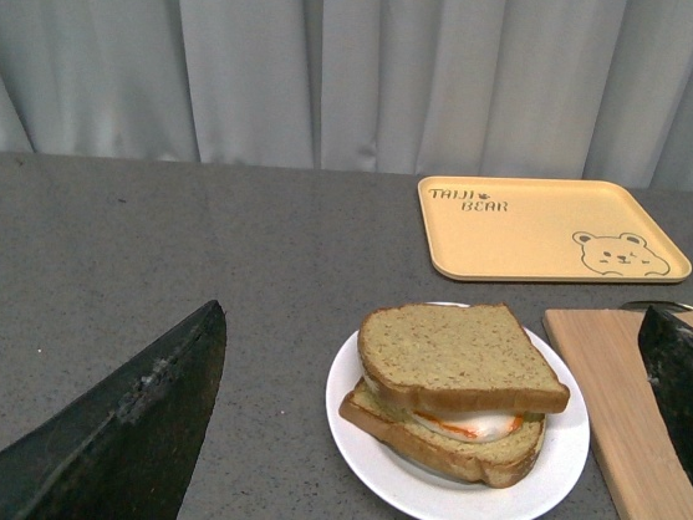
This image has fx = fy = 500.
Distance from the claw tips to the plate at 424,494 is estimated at 26.8 centimetres.
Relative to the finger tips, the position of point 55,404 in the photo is lower.
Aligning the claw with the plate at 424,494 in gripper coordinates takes 1.8 centimetres to the right and 24.2 centimetres down.
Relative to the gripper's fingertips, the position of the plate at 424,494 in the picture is lower.
